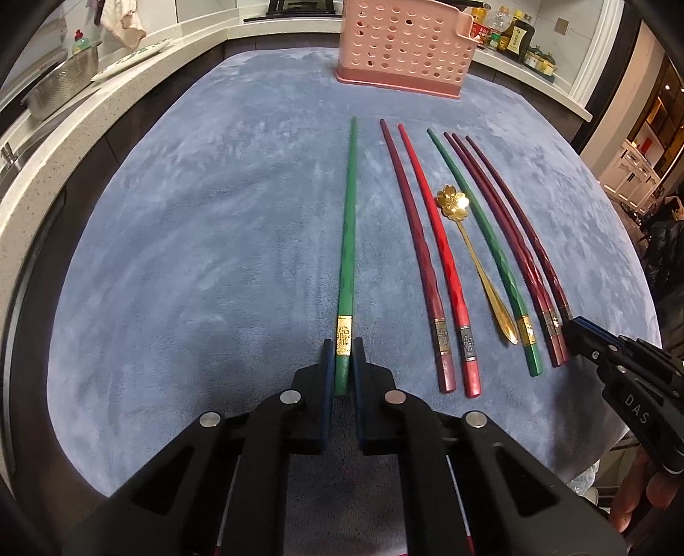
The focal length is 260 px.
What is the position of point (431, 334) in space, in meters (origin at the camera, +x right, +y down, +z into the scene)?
(0.048, 0.031, 0.134)

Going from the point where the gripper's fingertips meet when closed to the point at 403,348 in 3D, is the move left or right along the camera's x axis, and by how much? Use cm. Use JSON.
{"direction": "right", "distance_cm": 3.2}

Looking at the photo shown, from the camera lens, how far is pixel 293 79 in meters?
0.28

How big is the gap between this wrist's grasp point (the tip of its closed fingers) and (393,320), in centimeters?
3.0

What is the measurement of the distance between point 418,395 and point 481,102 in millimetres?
433

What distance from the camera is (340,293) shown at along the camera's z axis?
0.461 ft

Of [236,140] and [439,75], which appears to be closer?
[236,140]

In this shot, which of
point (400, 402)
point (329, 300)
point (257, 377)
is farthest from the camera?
point (329, 300)

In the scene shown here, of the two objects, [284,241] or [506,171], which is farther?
[506,171]

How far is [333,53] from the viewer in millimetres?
359

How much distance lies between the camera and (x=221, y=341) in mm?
123

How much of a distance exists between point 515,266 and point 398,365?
0.12 meters

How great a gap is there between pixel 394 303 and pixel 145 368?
0.15 meters

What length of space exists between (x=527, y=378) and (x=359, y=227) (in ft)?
0.47

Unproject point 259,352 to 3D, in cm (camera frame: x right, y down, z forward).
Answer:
(-4.1, 3.7, 12.3)

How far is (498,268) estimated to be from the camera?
0.16 meters

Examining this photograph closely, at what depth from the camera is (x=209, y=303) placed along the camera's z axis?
131 mm

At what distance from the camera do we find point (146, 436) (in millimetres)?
92

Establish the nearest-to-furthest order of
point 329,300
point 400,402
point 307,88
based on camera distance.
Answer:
point 400,402
point 329,300
point 307,88

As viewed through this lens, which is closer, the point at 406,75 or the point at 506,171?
the point at 506,171

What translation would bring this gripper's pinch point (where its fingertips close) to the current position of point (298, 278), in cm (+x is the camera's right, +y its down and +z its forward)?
(-2.4, -3.4, 1.2)

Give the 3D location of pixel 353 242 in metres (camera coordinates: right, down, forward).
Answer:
(0.006, -0.021, 0.156)

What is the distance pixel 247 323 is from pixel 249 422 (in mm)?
74

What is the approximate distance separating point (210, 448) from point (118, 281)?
0.488 feet

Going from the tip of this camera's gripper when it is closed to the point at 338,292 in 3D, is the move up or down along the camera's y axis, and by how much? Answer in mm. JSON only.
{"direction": "up", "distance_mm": 27}

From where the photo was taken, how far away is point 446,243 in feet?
0.52

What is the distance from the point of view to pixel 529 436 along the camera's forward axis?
105 mm
